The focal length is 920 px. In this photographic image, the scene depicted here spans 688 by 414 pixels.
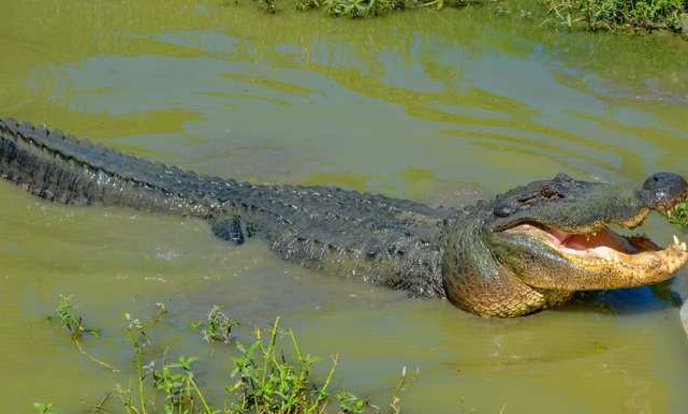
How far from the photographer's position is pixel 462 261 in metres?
5.39

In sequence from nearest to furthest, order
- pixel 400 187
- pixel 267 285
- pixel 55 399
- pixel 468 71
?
pixel 55 399, pixel 267 285, pixel 400 187, pixel 468 71

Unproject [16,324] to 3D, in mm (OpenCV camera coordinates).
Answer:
(-1763, 633, 4926)

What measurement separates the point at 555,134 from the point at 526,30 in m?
2.42

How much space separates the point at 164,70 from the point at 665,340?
5267mm

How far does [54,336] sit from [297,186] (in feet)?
7.39

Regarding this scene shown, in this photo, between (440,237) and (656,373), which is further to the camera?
(440,237)

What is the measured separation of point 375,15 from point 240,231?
441cm

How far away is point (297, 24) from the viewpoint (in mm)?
9540

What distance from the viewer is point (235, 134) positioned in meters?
7.49

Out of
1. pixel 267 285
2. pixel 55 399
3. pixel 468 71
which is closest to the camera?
pixel 55 399

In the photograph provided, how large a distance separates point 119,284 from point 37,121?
274cm

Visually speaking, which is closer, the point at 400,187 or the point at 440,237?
the point at 440,237

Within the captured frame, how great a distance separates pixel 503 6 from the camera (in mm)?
10098

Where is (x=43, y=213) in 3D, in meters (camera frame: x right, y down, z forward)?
(-2.05, 0.05, 6.22)

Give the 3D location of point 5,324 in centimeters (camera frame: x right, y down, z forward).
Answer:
(-182, 63, 492)

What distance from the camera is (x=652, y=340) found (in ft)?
16.6

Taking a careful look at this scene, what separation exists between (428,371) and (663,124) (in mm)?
4008

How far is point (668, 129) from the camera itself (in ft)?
25.0

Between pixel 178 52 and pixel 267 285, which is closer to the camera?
pixel 267 285

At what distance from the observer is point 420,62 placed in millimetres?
8868

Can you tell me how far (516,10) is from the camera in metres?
10.1

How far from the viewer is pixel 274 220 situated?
600 centimetres
